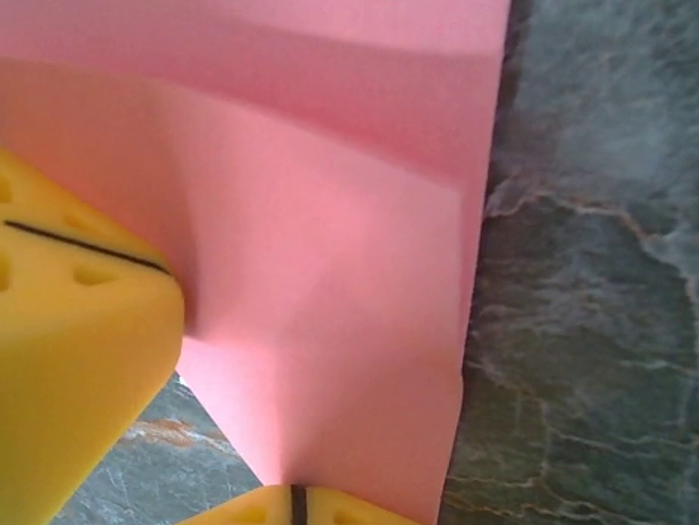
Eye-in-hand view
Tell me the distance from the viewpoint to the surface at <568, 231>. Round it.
I'd estimate 2 inches.
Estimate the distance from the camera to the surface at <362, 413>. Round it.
Around 3 inches.
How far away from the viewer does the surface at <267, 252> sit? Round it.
I'd estimate 3 inches.
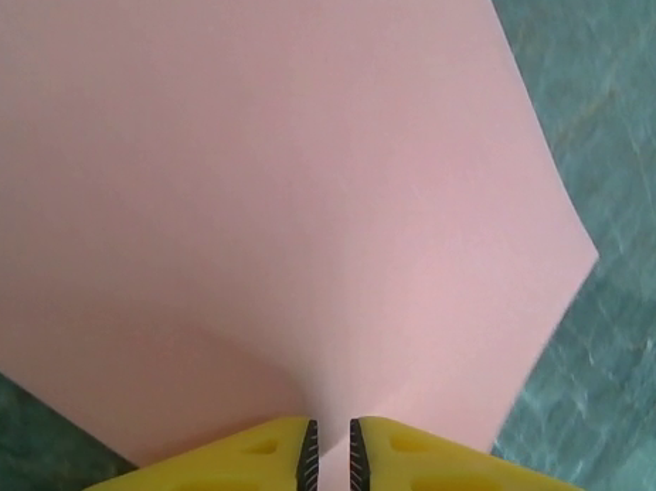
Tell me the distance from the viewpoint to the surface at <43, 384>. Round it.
I'd estimate 3 inches.
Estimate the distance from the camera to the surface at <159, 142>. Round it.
Around 3 inches.
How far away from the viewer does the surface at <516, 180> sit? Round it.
I'd estimate 5 inches.
